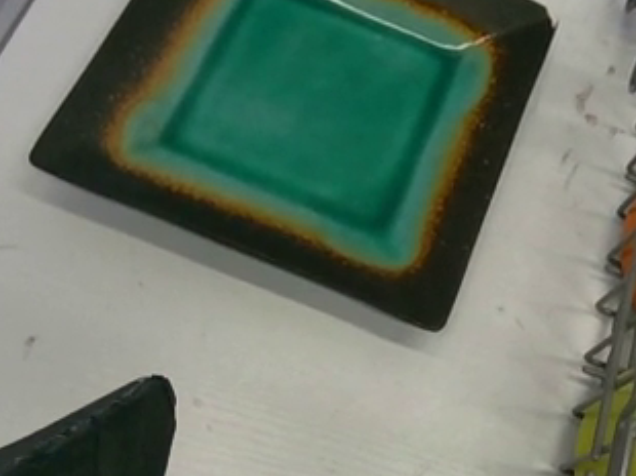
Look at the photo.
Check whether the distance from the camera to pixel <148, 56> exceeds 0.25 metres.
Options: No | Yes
Yes

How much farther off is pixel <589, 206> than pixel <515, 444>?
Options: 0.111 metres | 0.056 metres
0.056 metres

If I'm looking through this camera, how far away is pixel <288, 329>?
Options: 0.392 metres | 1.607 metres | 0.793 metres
0.392 metres

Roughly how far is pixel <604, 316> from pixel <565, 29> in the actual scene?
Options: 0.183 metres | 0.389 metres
0.183 metres

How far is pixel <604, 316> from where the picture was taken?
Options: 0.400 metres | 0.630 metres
0.400 metres

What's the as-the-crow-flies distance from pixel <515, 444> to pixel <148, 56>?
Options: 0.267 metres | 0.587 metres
0.267 metres

